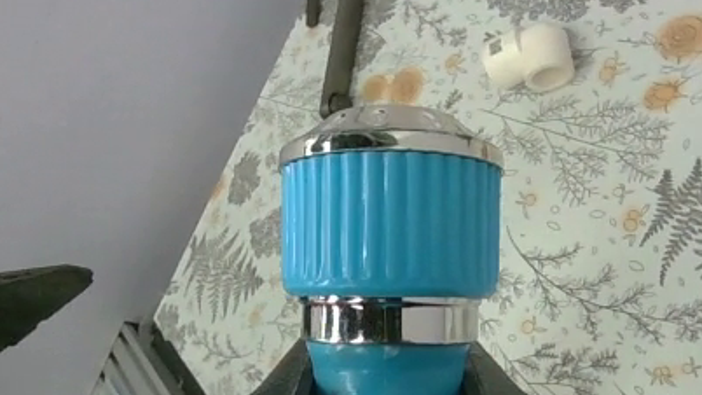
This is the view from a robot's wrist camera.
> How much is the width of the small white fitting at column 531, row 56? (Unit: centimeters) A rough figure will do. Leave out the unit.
6
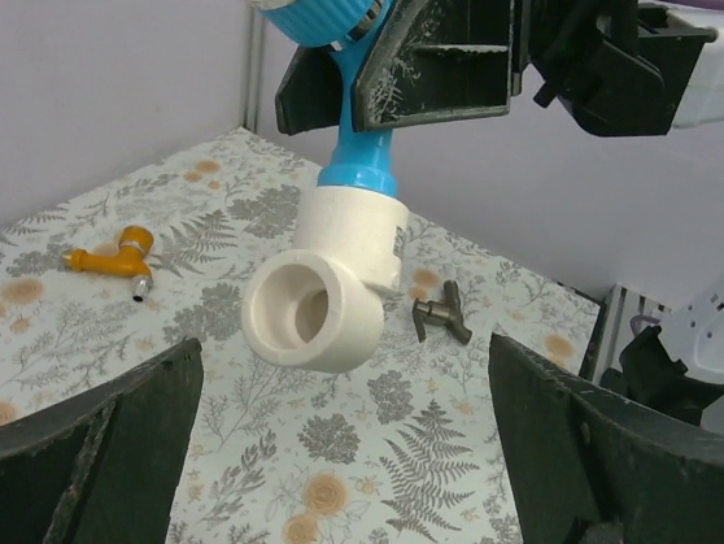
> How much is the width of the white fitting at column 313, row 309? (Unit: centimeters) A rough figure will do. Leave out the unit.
4
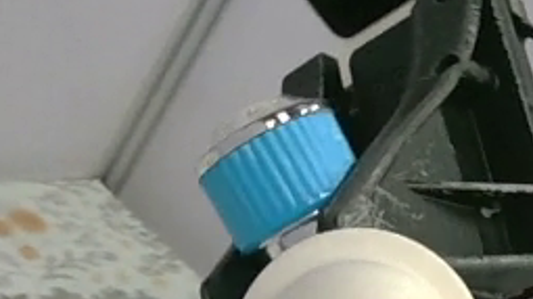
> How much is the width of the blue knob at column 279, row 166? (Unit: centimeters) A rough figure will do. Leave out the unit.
3
